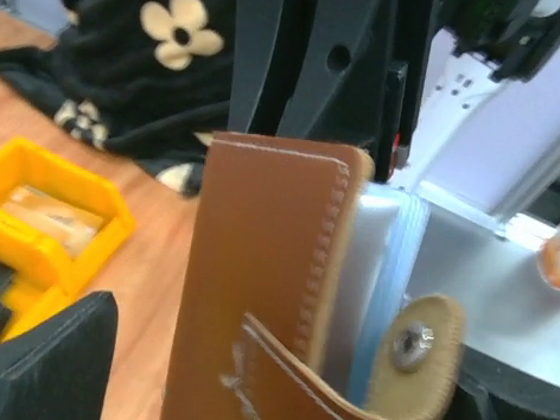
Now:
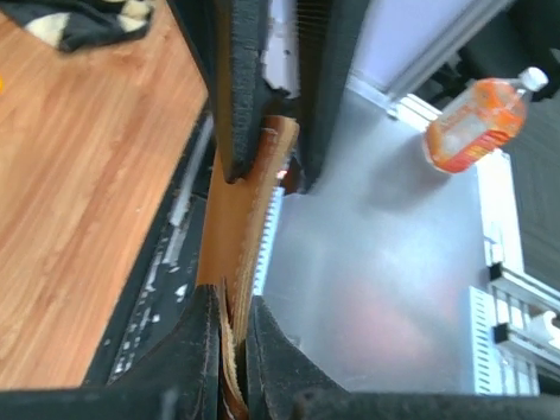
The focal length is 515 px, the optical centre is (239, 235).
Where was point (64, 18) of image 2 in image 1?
[187, 168]
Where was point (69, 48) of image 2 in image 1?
[190, 191]
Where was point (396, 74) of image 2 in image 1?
[503, 194]
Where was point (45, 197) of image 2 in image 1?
[163, 318]
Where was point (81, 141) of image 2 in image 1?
hidden
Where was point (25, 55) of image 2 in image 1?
[155, 199]
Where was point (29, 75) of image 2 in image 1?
[157, 215]
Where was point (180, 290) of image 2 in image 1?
hidden
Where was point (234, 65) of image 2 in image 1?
moved
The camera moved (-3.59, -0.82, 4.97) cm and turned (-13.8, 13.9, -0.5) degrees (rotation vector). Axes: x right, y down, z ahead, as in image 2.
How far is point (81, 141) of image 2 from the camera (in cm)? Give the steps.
Match in image 1: hidden, so can't triangulate
Estimated depth: about 58.2 cm
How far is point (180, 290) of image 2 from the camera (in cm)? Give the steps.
Match in image 1: hidden, so can't triangulate
Estimated depth: about 55.5 cm
